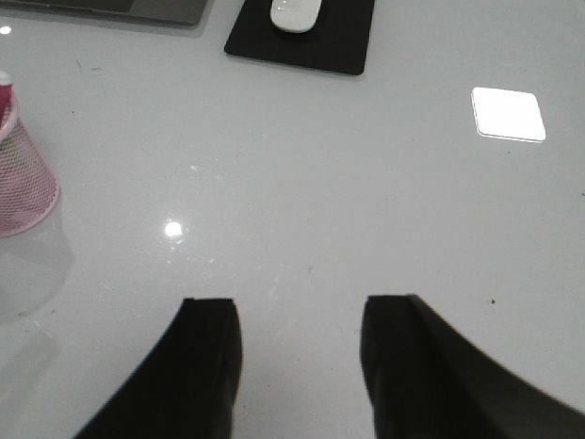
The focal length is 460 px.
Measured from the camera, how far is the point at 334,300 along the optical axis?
0.373 metres

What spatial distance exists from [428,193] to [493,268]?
0.288 ft

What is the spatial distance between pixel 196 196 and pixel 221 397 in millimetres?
345

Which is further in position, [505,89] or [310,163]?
[505,89]

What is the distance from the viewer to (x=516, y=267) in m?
0.400

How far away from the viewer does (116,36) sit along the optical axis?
538 mm

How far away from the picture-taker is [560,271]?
0.400 metres

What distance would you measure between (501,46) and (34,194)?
541mm

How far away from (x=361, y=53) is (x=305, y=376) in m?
0.378

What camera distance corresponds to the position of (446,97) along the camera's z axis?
0.514 meters

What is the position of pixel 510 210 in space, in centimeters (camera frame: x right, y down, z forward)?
(20.1, -0.8, 43.3)

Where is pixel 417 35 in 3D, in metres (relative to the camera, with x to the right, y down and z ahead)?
(0.156, -0.229, 0.575)

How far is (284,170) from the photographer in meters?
0.444

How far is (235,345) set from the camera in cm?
10.8

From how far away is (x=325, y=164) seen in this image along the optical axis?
1.480 feet

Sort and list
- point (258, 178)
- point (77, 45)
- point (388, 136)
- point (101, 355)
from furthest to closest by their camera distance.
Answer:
point (77, 45), point (388, 136), point (258, 178), point (101, 355)

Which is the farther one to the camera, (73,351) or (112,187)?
(112,187)

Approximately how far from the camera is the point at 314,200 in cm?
42.6

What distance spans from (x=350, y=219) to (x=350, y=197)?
0.079 ft

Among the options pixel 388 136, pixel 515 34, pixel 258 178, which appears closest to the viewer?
pixel 258 178

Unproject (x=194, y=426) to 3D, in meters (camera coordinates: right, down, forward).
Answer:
(-0.015, 0.033, 0.074)

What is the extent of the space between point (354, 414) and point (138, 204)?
24.8 centimetres

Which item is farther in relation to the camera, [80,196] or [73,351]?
[80,196]
